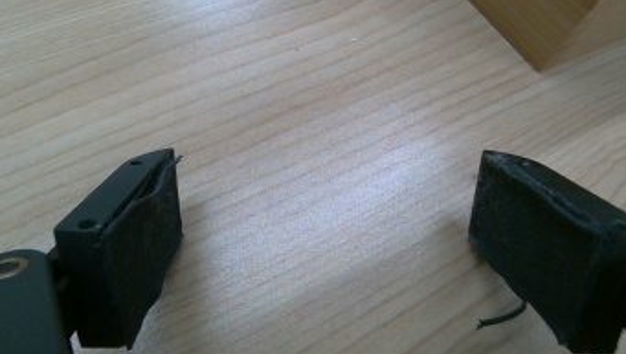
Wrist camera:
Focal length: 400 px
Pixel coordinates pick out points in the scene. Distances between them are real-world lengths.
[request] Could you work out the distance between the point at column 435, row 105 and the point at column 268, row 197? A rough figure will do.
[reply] Just about 6 centimeters.
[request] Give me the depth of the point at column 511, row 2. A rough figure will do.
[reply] It's about 13 centimeters away.
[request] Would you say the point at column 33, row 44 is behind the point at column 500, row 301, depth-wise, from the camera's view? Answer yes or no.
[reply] Yes
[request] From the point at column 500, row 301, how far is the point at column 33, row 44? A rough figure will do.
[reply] About 16 centimeters.
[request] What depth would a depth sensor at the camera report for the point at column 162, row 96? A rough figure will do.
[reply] Close to 12 centimeters.
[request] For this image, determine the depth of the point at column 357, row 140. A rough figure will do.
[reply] It's 12 centimeters away.
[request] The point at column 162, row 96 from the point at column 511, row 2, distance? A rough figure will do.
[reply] roughly 12 centimeters
